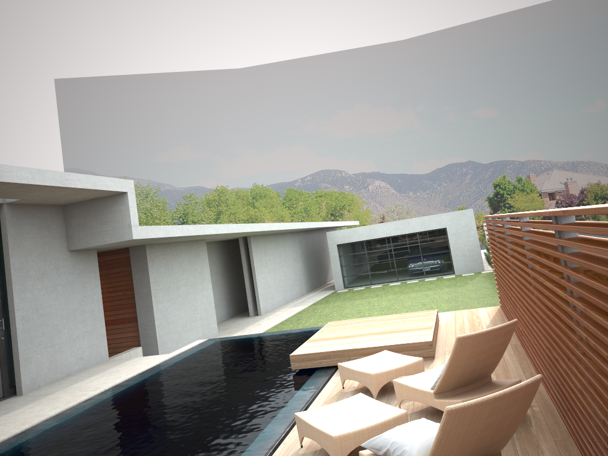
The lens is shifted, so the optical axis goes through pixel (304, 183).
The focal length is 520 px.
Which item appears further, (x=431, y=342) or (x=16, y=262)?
(x=16, y=262)

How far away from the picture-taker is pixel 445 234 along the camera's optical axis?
23764 mm

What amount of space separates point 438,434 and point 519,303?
373cm

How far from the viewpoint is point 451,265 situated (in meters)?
23.6

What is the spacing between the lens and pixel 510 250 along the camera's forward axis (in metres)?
6.23

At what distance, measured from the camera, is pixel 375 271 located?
24.5 metres

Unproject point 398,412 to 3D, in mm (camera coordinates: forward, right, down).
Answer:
(4318, 779, 1879)

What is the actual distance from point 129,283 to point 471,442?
1177 cm

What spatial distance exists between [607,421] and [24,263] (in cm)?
929

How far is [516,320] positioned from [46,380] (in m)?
8.30

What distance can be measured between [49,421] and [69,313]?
138 inches

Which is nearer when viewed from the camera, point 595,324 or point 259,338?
point 595,324

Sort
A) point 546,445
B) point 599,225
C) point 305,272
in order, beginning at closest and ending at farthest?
point 599,225 < point 546,445 < point 305,272

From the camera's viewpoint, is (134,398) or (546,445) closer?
(546,445)

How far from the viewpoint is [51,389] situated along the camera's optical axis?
29.1ft

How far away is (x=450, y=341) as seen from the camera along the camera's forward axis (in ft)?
25.5

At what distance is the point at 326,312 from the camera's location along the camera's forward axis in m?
17.6

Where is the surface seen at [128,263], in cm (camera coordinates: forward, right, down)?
(1343, -449, 205)

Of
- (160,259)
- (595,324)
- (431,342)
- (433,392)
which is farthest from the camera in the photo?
(160,259)

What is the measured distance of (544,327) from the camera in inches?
173

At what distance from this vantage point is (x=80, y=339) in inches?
406

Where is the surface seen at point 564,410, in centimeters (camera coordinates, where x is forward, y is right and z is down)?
(411, 204, 178)

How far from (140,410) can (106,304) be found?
744cm
